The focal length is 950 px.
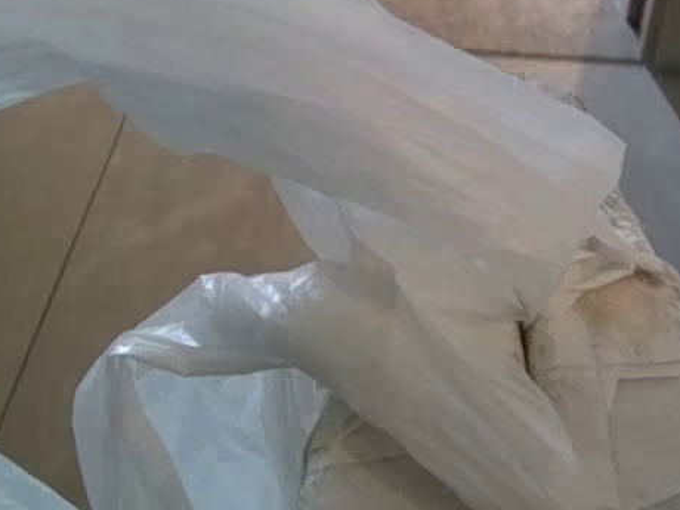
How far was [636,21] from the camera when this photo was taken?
103.9 centimetres

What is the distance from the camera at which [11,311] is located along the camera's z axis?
35.38 inches

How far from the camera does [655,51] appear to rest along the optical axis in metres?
0.992

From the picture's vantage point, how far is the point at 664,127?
95.9 cm

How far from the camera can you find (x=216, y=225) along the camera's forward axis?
3.069ft

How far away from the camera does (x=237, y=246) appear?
0.919 metres

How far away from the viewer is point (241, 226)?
0.933 metres

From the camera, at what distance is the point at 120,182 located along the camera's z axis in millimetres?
979
